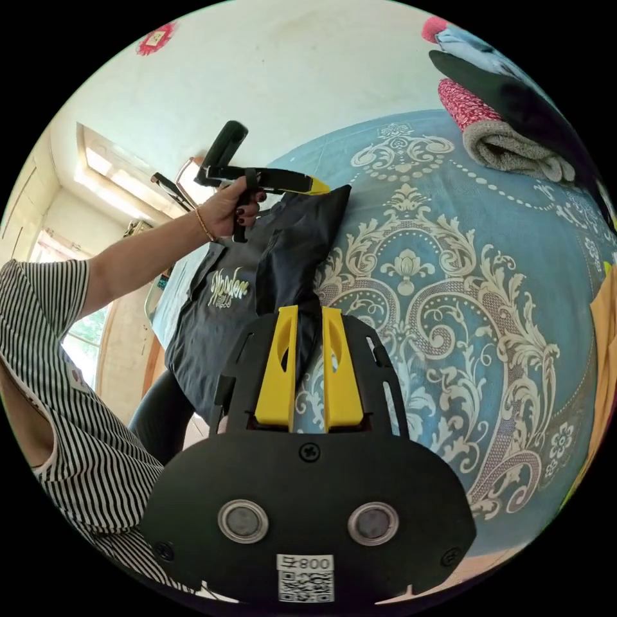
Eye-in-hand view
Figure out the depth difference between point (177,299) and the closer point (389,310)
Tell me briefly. Point (177,299) is farther by 411 millimetres.
